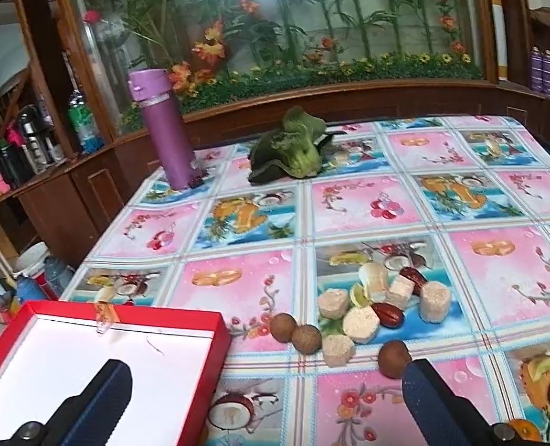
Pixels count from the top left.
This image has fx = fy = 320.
**Question:** Depth to the wooden cabinet located at (374, 102), please. Write "NOT_FOUND" for anything that's not in the picture.
**Answer:** 1.223m

**Question:** At which pixel can you see the leafy green vegetable, and how far away, in metres? Write "NOT_FOUND" for anything that's not in the picture.
**Answer:** (288, 149), 0.444m

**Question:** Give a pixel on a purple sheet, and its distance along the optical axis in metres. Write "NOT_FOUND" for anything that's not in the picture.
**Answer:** NOT_FOUND

**Question:** Checking: how far is pixel (493, 231) from my camera right now?
**Answer:** 0.295m

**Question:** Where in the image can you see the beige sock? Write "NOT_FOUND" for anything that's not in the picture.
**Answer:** NOT_FOUND

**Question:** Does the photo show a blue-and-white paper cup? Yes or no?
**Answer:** no

